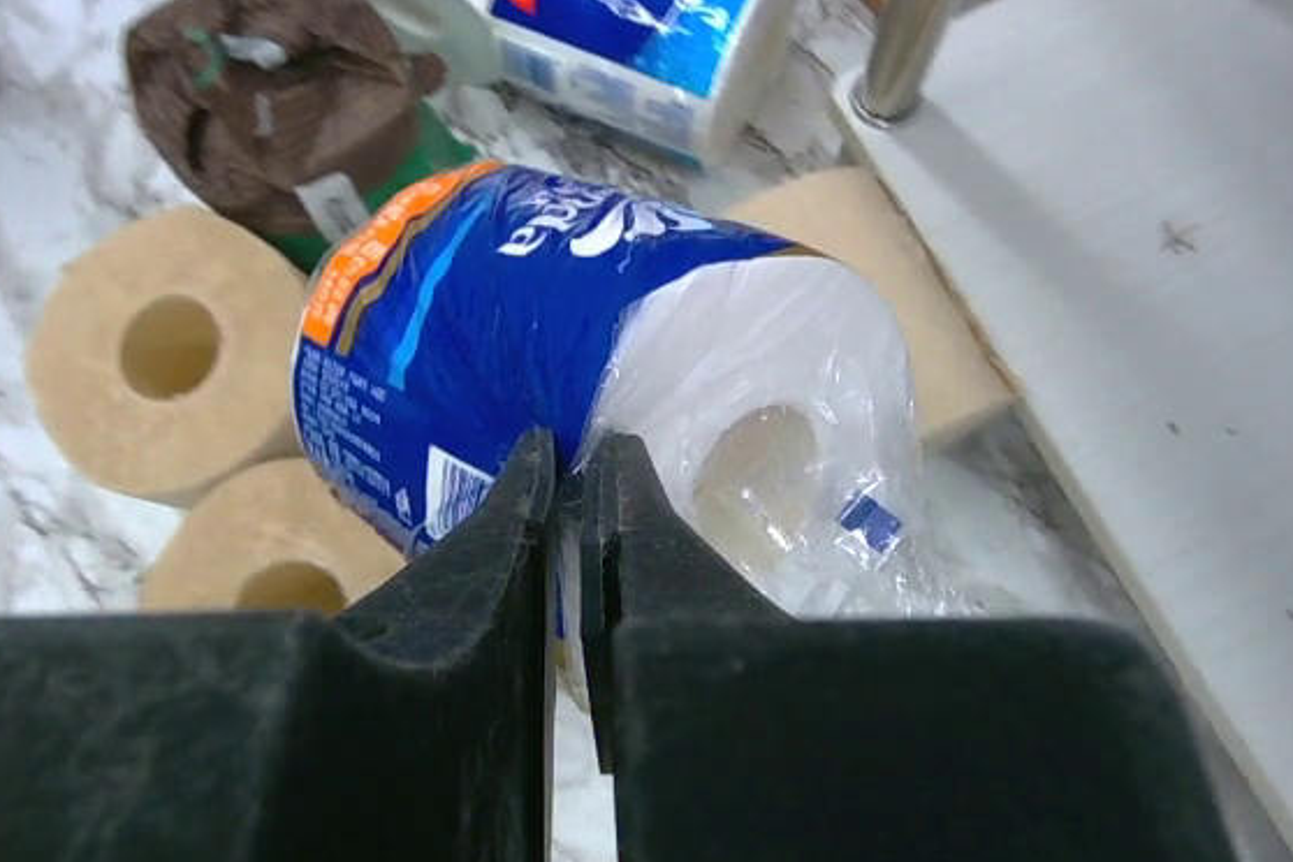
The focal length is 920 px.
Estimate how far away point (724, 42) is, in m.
0.37
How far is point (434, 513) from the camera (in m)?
0.17
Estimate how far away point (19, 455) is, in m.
0.45
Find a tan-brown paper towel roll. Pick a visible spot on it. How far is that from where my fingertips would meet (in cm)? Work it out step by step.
Where the fingertips would meet: at (581, 447), depth ≈ 14.9 cm
Tan-brown paper towel roll: at (163, 341), depth ≈ 35.1 cm
Forward = object depth - fingertip depth = 35.1 - 14.9 = 20.2 cm
Right of the fingertips ≈ -17.1 cm
Down from the fingertips ≈ -1.6 cm
Distance = sqrt(forward^2 + right^2 + down^2) = sqrt(20.2^2 + (-17.1)^2 + (-1.6)^2) = 26.5 cm
